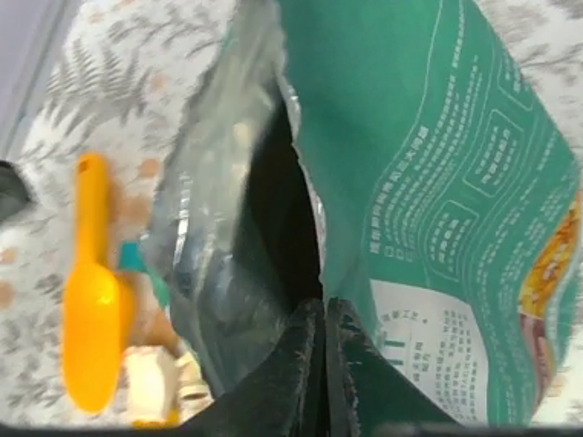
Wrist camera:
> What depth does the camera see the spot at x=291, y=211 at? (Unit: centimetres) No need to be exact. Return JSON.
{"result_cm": 16}
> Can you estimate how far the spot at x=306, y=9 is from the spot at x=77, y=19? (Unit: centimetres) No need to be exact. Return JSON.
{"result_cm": 58}
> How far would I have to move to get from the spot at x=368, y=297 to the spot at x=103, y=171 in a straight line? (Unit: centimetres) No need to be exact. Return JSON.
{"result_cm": 48}
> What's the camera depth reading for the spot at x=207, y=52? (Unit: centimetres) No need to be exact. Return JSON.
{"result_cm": 61}
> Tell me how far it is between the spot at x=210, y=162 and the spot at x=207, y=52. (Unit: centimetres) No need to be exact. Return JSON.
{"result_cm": 48}
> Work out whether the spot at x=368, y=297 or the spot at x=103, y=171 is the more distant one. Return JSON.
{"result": "spot at x=103, y=171"}
